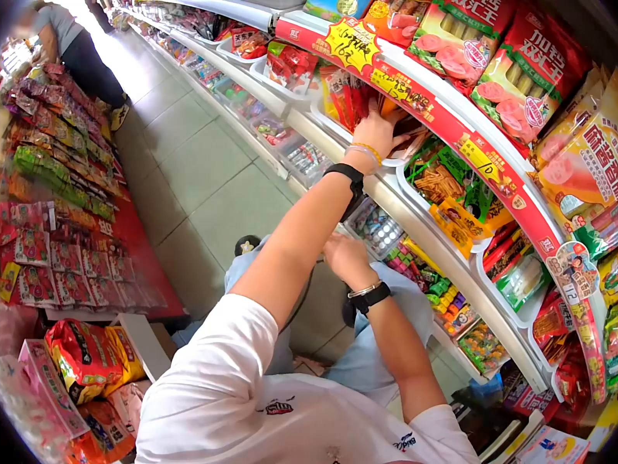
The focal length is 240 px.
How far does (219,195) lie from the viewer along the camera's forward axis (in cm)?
104.6

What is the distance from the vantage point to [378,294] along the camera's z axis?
0.357m

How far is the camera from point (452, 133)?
0.774ft

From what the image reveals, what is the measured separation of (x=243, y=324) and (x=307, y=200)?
172 mm

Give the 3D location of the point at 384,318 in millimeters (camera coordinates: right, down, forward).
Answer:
(118, 136, 343)

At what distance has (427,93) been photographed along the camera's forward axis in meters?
0.229

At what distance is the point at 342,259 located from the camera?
383mm

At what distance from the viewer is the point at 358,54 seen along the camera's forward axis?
0.255 m

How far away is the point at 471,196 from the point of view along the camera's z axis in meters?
0.378

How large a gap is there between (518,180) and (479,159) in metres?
0.058

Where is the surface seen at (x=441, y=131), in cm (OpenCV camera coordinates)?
(16.8, -12.6, 24.6)

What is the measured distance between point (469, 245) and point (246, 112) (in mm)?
836

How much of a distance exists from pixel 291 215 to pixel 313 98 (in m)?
0.348

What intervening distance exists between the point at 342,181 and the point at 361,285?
164 millimetres

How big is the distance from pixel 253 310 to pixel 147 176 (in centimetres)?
117.3

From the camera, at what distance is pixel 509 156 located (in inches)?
7.84

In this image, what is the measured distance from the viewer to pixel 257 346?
202 millimetres

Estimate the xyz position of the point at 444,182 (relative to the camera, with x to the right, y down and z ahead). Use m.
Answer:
(0.259, -0.093, 0.394)
